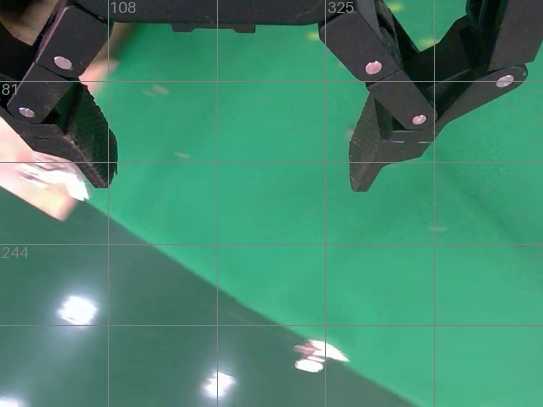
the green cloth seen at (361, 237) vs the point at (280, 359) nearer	The green cloth seen at (361, 237).
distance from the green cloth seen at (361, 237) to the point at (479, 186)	187 mm.
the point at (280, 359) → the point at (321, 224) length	261 mm.
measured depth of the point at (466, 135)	501 mm.
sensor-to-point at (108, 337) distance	542 mm.
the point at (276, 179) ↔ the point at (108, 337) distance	347 mm.
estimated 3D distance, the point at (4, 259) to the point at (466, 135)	632 mm.
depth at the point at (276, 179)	471 mm.
